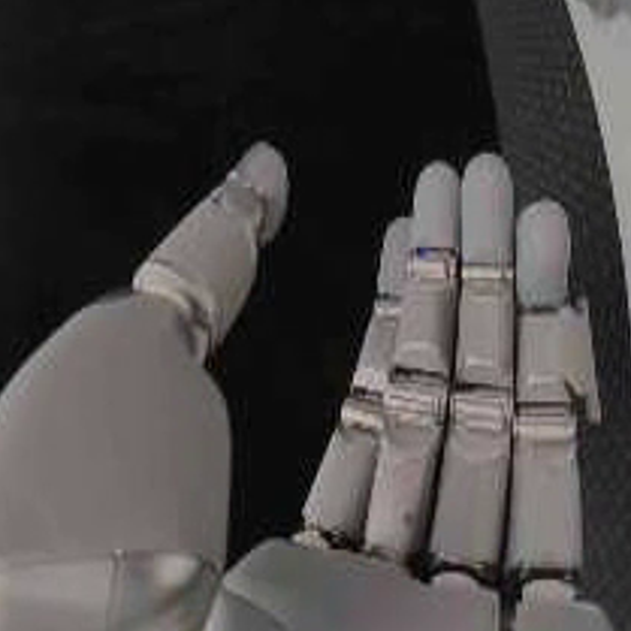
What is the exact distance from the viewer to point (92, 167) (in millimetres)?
746

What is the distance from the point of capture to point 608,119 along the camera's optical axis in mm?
171

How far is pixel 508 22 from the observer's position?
0.281 meters

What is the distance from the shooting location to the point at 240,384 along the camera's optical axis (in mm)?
598

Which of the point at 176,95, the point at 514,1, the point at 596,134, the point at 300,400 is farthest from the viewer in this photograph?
the point at 176,95

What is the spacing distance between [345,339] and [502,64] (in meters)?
0.373

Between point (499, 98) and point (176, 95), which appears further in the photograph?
point (176, 95)

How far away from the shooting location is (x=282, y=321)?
61.4 centimetres

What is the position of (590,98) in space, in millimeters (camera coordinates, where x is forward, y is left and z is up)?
(187, -153, 94)

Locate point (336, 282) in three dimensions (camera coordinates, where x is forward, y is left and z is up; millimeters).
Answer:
(622, -32, 40)

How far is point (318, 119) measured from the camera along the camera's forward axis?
2.458 ft

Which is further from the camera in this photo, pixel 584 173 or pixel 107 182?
pixel 107 182

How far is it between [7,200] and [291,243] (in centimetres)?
64.6

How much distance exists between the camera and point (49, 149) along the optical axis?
0.761 metres

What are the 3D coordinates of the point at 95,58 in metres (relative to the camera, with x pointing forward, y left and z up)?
(0.807, 0.513, 0.489)

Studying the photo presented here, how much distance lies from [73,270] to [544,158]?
69.1 centimetres

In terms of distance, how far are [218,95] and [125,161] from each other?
218 millimetres

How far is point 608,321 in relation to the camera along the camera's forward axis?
0.179m

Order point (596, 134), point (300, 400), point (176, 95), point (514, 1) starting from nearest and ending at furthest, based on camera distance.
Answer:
point (596, 134) → point (514, 1) → point (300, 400) → point (176, 95)

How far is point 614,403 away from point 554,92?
0.159 metres

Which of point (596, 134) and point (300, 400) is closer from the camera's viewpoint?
point (596, 134)

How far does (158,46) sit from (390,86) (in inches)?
20.32

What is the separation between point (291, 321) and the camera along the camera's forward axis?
0.612 m
